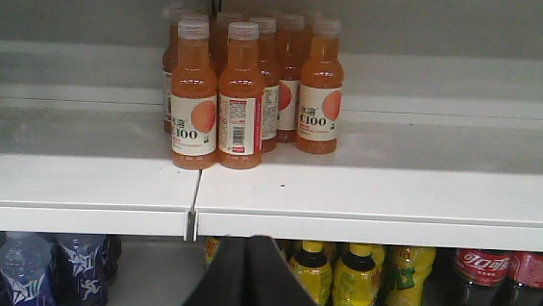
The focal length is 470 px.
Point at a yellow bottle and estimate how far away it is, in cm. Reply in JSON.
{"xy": [356, 288], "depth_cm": 68.2}
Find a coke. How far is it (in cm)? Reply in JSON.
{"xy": [480, 273], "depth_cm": 75.3}
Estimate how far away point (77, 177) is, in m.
0.631
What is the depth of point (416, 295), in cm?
78.1
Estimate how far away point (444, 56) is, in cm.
83.0
